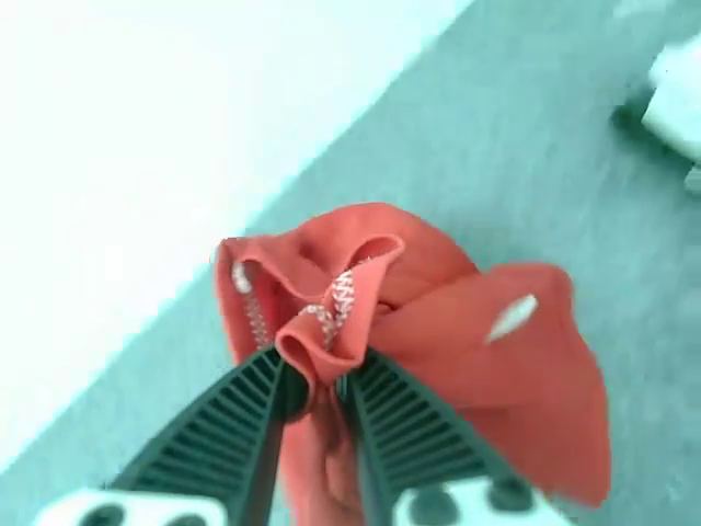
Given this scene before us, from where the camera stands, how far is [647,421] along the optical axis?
304 millimetres

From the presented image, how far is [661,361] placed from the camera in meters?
0.316

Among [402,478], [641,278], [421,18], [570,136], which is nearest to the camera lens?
[402,478]

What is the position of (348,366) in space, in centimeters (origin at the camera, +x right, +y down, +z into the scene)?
(0.0, 2.4, 11.5)

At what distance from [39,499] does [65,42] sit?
0.412m

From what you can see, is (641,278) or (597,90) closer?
(641,278)

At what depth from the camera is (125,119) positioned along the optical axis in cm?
41.7

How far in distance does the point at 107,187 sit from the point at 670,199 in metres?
0.454

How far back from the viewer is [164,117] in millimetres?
434

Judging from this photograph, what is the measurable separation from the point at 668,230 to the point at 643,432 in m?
0.144

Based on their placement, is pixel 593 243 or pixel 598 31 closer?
pixel 593 243

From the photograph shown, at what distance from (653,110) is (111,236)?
18.03 inches

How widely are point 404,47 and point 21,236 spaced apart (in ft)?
1.377

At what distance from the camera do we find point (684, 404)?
30.0cm

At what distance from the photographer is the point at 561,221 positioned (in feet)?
1.275

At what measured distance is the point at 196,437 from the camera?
0.300 ft

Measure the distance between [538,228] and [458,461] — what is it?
1.116ft

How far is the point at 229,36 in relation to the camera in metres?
0.430

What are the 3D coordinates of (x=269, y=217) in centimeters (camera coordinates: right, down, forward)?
(-8.5, -5.0, 53.0)

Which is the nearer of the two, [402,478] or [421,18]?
[402,478]

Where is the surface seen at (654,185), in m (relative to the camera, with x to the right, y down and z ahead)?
(0.229, -0.059, 0.371)

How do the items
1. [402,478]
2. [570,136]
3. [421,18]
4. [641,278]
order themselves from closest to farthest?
[402,478]
[641,278]
[570,136]
[421,18]

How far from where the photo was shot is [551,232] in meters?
0.388
